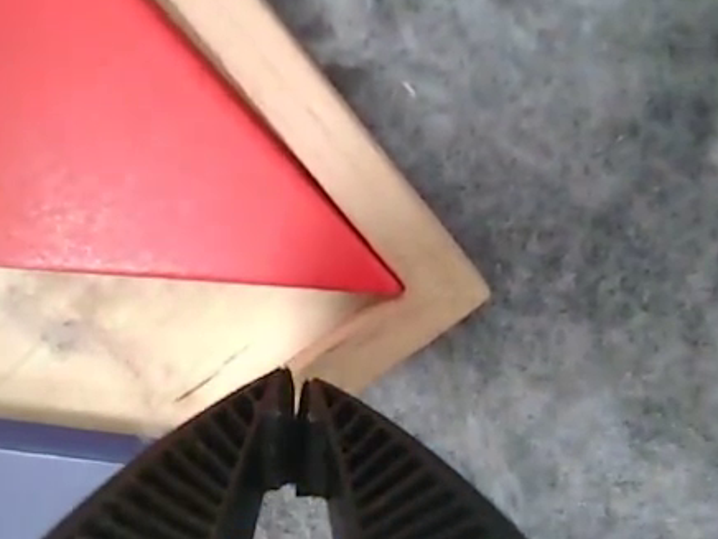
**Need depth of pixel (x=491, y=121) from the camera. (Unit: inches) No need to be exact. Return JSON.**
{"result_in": 5}

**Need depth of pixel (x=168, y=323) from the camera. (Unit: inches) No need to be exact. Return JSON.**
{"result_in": 5}

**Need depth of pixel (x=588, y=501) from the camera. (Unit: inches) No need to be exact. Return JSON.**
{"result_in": 6}

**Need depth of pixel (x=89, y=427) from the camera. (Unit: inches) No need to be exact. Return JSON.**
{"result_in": 6}

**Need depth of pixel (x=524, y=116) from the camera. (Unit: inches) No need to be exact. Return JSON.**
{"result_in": 5}

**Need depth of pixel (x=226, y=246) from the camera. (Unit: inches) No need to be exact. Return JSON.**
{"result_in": 5}

